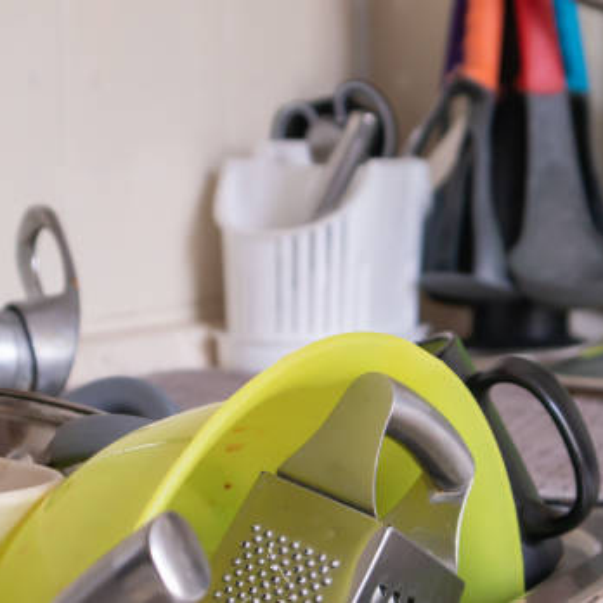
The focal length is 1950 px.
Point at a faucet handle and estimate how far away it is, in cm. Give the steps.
Pixel: (44, 305)
Edges: (37, 205), (56, 394)
Span in the image = √((56 − 37)² + (394 − 205)²) = 190 px
Actual span ≈ 10.9 cm
Distance = focal length × actual span ÷ span in the image = 1950 × 10.9 ÷ 190 = 111.9 cm
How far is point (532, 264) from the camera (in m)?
1.564
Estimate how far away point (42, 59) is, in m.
1.385
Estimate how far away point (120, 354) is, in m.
1.435
